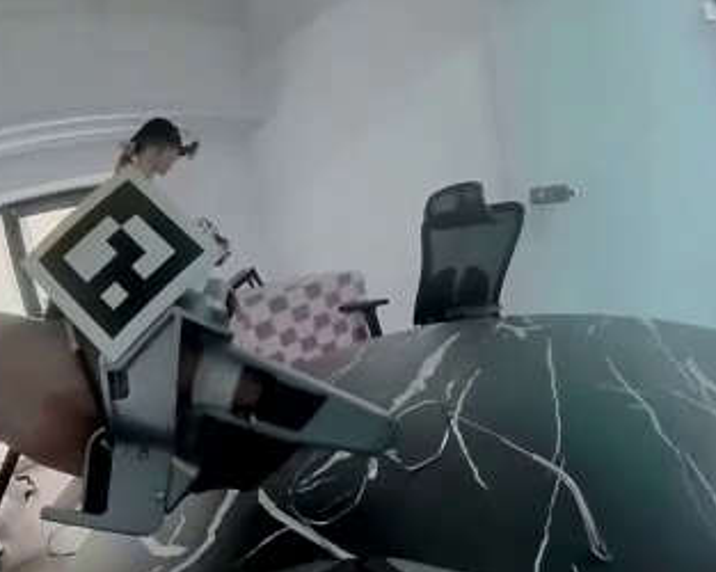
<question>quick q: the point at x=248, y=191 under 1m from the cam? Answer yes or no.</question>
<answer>no</answer>
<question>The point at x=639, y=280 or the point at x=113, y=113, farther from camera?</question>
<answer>point at x=113, y=113</answer>
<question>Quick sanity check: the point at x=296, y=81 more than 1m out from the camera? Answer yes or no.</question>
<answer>yes</answer>
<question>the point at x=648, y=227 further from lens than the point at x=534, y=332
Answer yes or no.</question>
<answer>yes</answer>
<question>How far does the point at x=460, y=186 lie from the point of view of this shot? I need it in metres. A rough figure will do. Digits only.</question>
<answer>1.5</answer>
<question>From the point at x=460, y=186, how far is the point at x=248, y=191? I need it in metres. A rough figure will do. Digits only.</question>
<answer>2.3</answer>
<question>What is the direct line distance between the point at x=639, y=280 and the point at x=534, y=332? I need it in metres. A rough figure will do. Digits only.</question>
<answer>1.3</answer>
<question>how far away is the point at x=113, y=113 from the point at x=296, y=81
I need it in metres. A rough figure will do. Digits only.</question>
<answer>1.3</answer>
